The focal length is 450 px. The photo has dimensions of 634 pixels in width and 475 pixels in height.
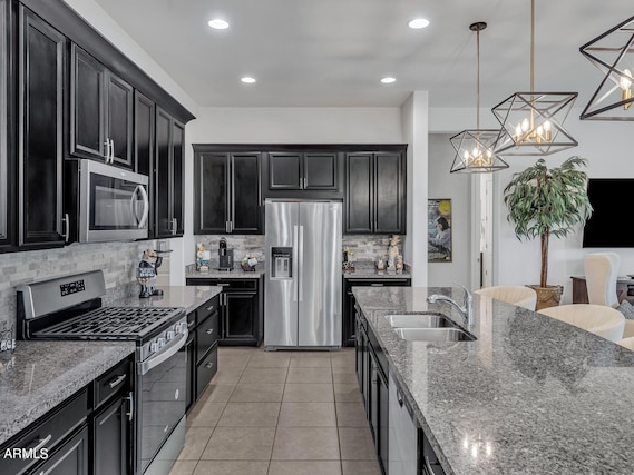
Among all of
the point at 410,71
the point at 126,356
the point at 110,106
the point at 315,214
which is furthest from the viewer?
the point at 315,214

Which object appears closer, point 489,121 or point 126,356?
point 126,356

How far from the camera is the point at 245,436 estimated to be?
3079 mm

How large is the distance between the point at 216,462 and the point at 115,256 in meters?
1.65

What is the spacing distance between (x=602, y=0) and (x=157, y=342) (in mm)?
3491

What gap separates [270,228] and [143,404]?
305 cm

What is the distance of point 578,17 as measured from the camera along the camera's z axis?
3189 millimetres

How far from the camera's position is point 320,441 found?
3004 mm

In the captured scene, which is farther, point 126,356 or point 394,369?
point 126,356

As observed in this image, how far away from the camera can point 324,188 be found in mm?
5468

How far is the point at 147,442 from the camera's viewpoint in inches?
90.2

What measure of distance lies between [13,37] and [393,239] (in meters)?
4.49

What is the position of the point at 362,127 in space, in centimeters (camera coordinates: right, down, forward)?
(58, -140, 570)

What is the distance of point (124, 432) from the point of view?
2109 millimetres

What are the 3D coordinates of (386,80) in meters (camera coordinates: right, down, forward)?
(0.71, -1.61, 4.61)

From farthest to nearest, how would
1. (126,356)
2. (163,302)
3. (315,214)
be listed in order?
1. (315,214)
2. (163,302)
3. (126,356)

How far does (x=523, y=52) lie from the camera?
12.7 feet

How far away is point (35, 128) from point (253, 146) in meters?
3.61

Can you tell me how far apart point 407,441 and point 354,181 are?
4092 millimetres

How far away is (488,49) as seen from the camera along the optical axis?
3.79m

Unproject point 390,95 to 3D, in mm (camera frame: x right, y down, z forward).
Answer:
(839, -1625, 5120)

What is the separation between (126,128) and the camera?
2846mm

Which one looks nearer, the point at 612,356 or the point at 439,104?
the point at 612,356
